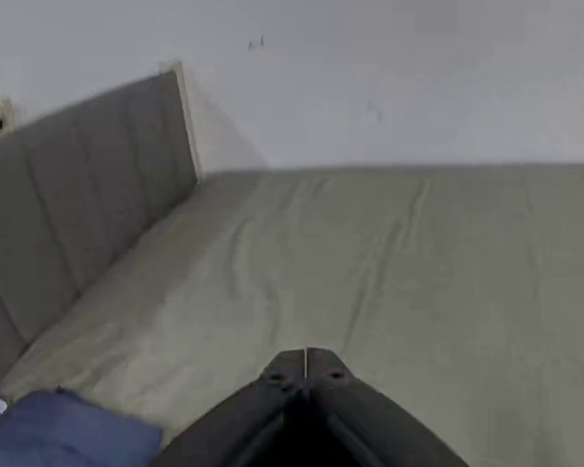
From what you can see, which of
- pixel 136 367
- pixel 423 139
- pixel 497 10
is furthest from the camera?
pixel 423 139

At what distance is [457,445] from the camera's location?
0.385m

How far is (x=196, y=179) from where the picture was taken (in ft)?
4.013

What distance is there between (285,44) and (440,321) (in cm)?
86.5

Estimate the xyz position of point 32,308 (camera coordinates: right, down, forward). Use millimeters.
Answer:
(-475, 149, 619)

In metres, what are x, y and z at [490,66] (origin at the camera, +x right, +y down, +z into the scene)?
(0.557, -0.459, 0.942)

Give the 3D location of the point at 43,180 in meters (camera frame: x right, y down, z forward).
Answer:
(-0.471, -0.089, 0.650)

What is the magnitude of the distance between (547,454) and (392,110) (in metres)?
0.956

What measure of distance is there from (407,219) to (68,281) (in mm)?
726

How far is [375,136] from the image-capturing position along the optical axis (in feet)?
3.689

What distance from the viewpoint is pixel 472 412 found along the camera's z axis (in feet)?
1.367

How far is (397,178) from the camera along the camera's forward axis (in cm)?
104.8

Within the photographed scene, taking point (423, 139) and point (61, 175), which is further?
point (423, 139)

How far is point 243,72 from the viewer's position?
1.111 metres

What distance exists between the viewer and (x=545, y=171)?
3.189 feet

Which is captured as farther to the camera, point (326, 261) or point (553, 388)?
point (326, 261)

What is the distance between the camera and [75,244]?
0.732 meters

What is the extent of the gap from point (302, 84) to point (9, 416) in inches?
41.71

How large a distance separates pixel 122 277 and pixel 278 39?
2.525 ft

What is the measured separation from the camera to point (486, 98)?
0.991 metres

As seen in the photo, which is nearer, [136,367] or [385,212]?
[136,367]

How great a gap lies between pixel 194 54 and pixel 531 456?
4.097 feet

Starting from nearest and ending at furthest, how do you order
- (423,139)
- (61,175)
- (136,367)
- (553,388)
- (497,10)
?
(553,388), (136,367), (61,175), (497,10), (423,139)
